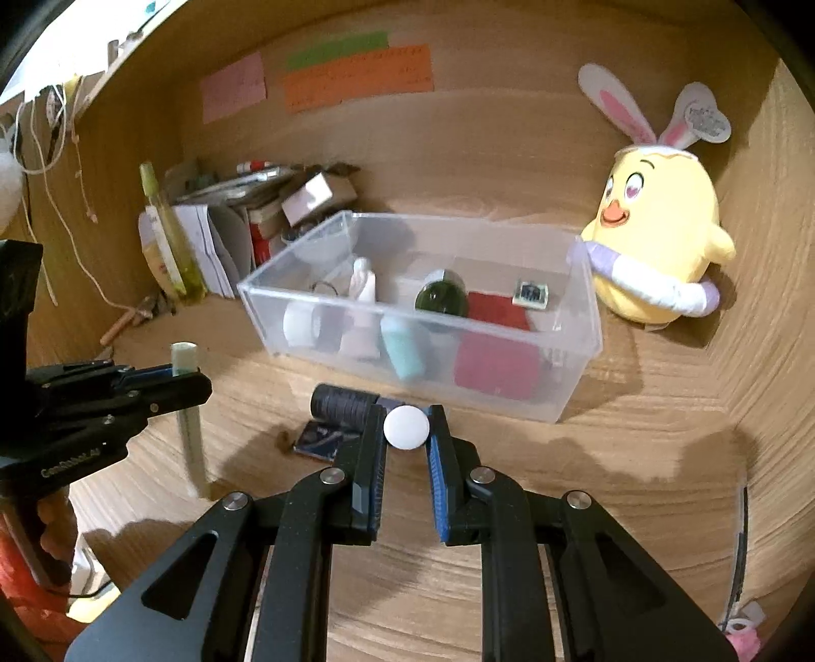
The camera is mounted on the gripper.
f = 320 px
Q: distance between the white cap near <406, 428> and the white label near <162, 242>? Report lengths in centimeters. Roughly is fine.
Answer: approx 42 centimeters
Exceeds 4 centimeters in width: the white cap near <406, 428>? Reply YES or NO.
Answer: NO
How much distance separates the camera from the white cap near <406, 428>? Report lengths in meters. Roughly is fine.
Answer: Close to 0.10 meters.
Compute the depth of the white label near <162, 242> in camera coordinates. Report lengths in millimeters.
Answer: Around 317 millimeters.
